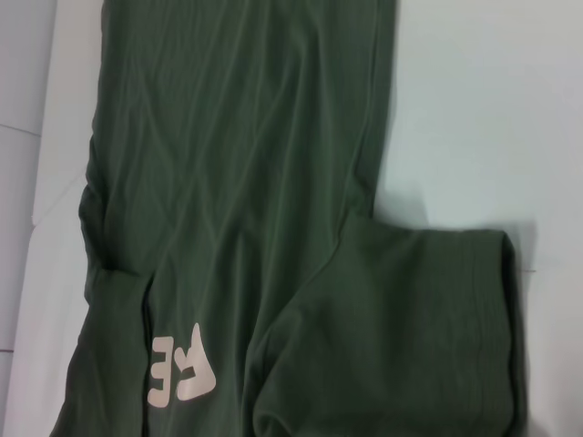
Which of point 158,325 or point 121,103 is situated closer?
point 158,325

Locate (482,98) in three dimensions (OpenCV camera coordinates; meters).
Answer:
(0.081, -0.054, 0.242)

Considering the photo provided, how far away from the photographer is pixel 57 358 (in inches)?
26.42

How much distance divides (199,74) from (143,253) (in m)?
0.169

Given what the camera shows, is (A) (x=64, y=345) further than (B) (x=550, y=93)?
Yes

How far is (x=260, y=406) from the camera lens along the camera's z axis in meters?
0.274

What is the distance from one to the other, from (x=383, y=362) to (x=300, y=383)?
0.152ft

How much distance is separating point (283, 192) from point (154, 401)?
0.211 meters

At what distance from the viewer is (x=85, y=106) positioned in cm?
79.0

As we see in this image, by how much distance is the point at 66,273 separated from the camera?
70.6cm

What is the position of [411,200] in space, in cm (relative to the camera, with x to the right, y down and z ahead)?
(5.5, -1.0, 26.3)

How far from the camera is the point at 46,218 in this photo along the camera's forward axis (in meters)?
0.853

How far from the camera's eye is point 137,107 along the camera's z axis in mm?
599

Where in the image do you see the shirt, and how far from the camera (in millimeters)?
(246,181), 371 millimeters

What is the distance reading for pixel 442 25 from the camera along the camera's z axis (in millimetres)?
269

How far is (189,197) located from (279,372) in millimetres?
209

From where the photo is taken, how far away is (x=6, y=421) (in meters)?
0.819

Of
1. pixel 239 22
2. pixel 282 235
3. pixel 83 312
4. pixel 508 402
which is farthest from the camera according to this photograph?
pixel 83 312
